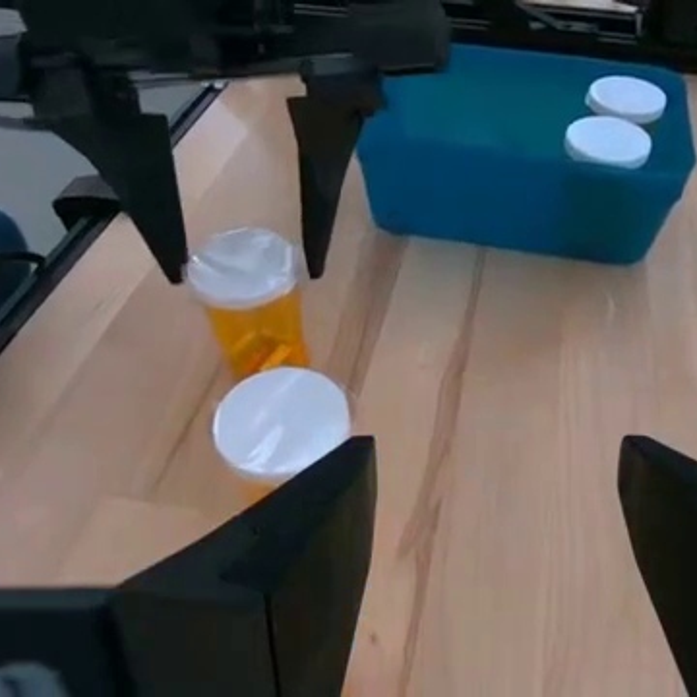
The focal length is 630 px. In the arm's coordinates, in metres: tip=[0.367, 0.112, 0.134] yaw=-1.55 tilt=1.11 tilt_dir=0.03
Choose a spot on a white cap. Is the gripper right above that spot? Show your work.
White cap: at (281, 415)
Spot straight below the gripper: (468, 695)
Error right in the picture ≈ -0.064 m
Error up in the picture ≈ 0.067 m
Picture right, in the arm's axes = (cos(yaw), sin(yaw)) = (cos(-1.55), sin(-1.55)) = (0.021, -1.000)
Picture up, in the arm's axes = (-sin(yaw), cos(yaw)) = (1.000, 0.021)
Move = error right × picture right + error up × picture up = -0.064 × (0.021, -1.000) + 0.067 × (1.000, 0.021) = (0.066, 0.065) m
Target = tip + move = (0.367, 0.112) + (0.066, 0.065) = (0.433, 0.177) m
Length of the move = √(0.066² + 0.065²) = 0.093 m
Lined up (within 0.02 m)? 0.093 ≥ 0.02, so no
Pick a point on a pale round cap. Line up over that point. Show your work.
Pale round cap: at (242, 268)
Spot straight below the gripper: (468, 695)
Error right in the picture ≈ -0.093 m
Error up in the picture ≈ 0.143 m
Picture right, in the arm's axes = (cos(yaw), sin(yaw)) = (cos(-1.55), sin(-1.55)) = (0.021, -1.000)
Picture up, in the arm's axes = (-sin(yaw), cos(yaw)) = (1.000, 0.021)
Move = error right × picture right + error up × picture up = -0.093 × (0.021, -1.000) + 0.143 × (1.000, 0.021) = (0.141, 0.096) m
Target = tip + move = (0.367, 0.112) + (0.141, 0.096) = (0.508, 0.208) m
Length of the move = √(0.141² + 0.096²) = 0.171 m
Lined up already (within 0.02 m)? 0.171 ≥ 0.02, so no
